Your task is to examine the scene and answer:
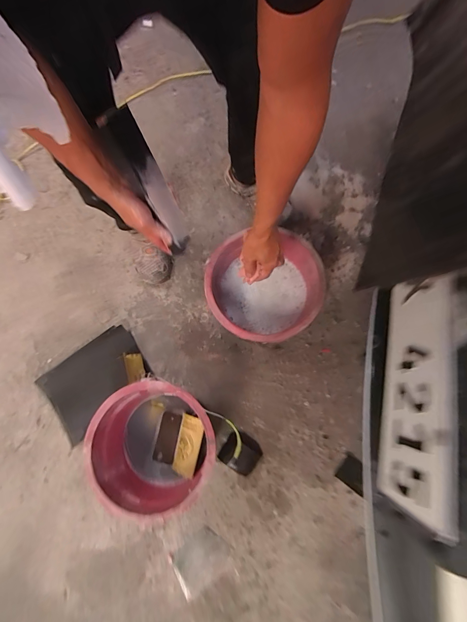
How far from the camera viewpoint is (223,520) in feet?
2.822

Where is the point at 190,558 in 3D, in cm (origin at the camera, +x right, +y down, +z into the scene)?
(-11.6, 66.0, 84.6)

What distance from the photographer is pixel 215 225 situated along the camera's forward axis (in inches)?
39.80

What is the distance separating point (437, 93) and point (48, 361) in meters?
1.096

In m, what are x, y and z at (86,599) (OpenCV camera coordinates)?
(-0.398, 0.779, 0.857)

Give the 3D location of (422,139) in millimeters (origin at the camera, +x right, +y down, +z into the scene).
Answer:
(247, -224, 415)

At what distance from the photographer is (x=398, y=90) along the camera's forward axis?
41.77 inches

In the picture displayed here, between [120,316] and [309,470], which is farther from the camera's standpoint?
[120,316]

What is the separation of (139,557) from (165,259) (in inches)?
32.61

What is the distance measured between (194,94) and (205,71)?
0.299 ft

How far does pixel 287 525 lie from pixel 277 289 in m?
0.627

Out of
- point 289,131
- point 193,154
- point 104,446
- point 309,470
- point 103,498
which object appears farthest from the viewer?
point 193,154

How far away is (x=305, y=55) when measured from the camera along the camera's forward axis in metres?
0.283

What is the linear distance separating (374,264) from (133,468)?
730 mm

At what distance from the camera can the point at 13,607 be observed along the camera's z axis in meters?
0.851

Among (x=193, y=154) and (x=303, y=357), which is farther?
(x=193, y=154)

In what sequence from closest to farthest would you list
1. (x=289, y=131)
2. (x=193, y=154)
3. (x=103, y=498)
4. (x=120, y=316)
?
(x=289, y=131) < (x=103, y=498) < (x=120, y=316) < (x=193, y=154)

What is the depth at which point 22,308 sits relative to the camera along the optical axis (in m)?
1.005

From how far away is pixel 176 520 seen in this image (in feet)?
2.823

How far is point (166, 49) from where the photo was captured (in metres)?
1.207

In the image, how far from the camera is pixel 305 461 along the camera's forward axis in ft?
2.832

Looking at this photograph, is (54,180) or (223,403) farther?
(54,180)

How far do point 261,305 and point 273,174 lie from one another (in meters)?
0.431
